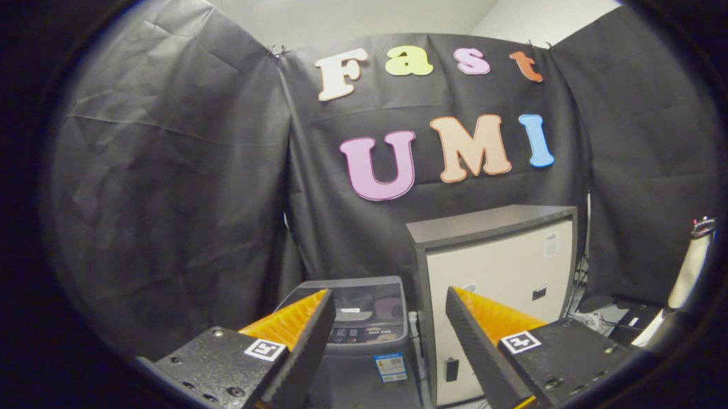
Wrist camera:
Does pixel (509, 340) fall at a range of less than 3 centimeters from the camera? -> No.
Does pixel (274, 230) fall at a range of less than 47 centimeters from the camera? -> No.
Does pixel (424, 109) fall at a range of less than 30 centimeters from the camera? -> No.
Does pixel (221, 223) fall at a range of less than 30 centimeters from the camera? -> No.
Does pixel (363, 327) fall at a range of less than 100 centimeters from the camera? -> Yes.
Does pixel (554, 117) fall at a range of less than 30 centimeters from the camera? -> No.
